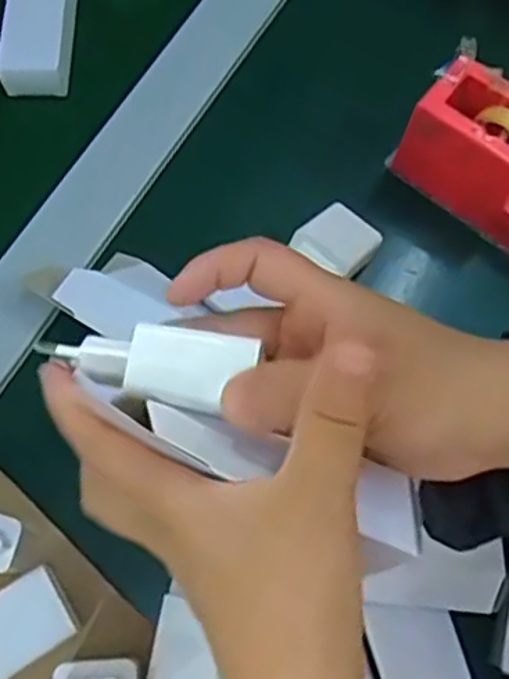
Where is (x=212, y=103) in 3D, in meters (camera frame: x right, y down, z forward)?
(-0.030, -0.173, 0.568)

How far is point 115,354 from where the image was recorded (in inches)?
10.68

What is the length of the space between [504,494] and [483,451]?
0.042m

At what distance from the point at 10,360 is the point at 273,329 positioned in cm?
22.8

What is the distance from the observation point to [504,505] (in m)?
0.316

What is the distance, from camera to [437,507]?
328mm

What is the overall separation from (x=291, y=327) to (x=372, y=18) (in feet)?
1.264

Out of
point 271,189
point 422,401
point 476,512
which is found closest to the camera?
point 422,401

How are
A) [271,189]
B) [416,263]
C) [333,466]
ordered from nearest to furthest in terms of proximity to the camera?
[333,466] → [416,263] → [271,189]

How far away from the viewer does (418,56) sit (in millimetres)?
592

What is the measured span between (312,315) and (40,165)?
2.097ft

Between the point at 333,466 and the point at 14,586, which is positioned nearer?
the point at 333,466

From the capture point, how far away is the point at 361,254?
479mm

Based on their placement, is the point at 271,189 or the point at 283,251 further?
the point at 271,189

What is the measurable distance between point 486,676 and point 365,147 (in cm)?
35.1

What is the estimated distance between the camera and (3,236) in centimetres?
85.4

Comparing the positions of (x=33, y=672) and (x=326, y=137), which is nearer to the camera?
(x=33, y=672)

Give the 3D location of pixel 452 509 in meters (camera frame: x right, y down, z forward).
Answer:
(0.078, 0.067, 0.324)

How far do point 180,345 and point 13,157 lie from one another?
645mm

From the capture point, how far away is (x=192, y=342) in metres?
0.269

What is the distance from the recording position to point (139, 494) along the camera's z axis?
263 mm

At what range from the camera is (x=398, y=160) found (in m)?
0.502

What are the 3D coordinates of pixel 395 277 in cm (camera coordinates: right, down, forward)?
(9.0, -4.0, 51.0)
